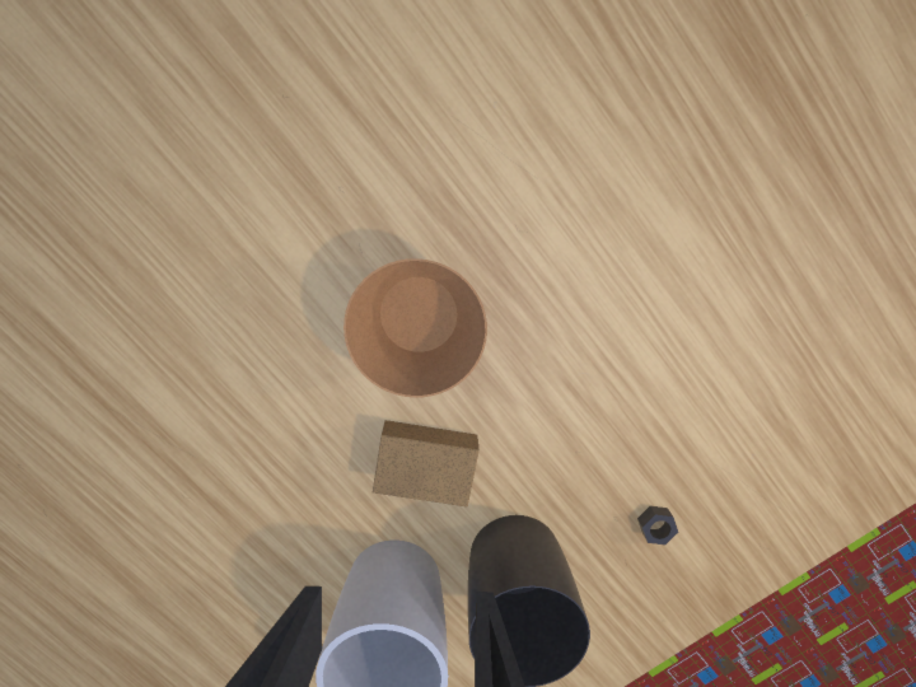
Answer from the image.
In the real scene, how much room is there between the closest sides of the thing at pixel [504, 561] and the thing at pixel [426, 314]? 13 cm
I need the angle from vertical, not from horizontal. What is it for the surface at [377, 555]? 6 deg
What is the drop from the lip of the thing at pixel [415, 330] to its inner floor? 4 cm
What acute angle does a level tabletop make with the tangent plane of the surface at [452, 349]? 66 deg
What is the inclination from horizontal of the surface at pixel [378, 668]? 86 deg
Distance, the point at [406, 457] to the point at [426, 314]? 10 cm
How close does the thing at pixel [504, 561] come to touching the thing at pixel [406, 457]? 3 cm
